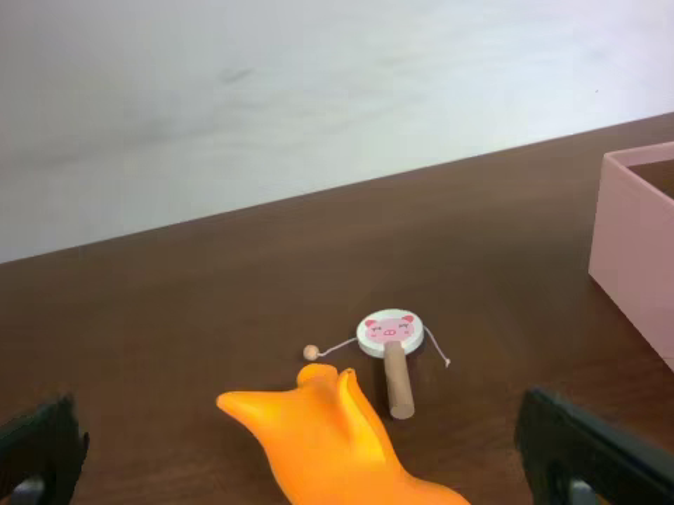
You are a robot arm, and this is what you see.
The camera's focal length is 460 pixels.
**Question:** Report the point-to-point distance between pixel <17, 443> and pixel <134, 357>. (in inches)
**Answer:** 14.0

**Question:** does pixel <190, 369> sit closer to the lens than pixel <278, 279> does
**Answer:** Yes

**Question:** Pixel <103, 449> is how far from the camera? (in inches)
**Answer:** 12.2

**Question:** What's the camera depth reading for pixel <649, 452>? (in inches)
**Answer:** 2.7

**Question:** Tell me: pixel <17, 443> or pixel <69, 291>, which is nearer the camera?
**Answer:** pixel <17, 443>

